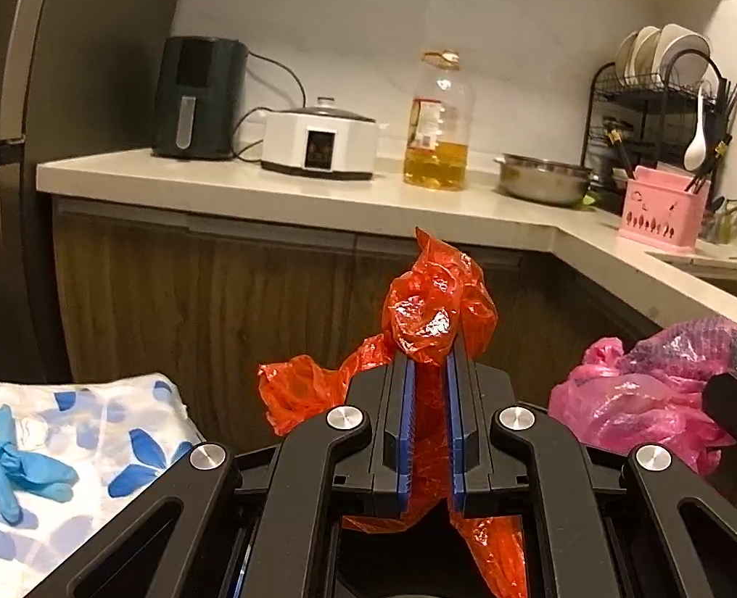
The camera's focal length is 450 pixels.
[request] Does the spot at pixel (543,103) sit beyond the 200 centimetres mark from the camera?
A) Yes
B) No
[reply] B
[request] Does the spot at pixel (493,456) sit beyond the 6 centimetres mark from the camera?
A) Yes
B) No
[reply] A
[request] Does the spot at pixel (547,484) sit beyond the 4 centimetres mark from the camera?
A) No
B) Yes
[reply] B
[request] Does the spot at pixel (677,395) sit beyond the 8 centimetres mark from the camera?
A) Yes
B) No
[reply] A
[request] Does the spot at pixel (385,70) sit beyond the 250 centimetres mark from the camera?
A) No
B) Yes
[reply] A
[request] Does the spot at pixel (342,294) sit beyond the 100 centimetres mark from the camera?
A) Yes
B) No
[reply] B
